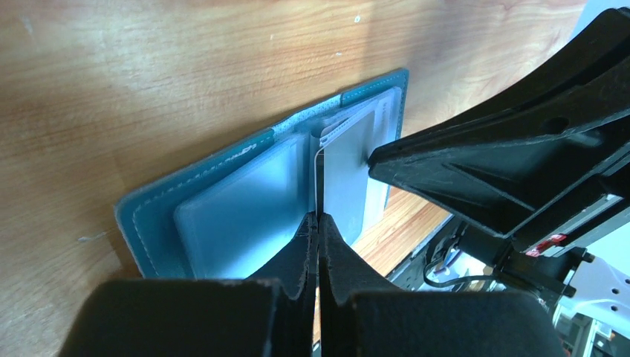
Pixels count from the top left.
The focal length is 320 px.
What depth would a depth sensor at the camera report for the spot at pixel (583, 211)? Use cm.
13.8 cm
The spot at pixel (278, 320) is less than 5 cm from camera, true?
Yes
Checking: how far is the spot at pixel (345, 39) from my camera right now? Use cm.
13.6 cm
